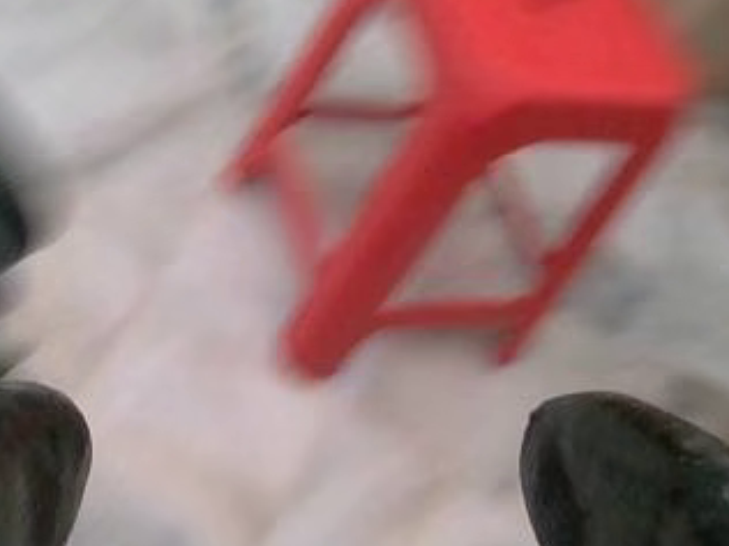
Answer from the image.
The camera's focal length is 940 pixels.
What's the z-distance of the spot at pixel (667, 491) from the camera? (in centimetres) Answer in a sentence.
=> From the lens, the spot at pixel (667, 491) is about 7.5 cm away.
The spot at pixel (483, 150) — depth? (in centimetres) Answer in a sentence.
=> The range from the camera to the spot at pixel (483, 150) is 87.2 cm.
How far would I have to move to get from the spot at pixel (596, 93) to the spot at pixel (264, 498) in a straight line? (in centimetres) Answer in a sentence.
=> The actual distance between the spot at pixel (596, 93) and the spot at pixel (264, 498) is close to 51.9 cm.
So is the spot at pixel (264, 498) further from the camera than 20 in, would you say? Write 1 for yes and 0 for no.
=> 1
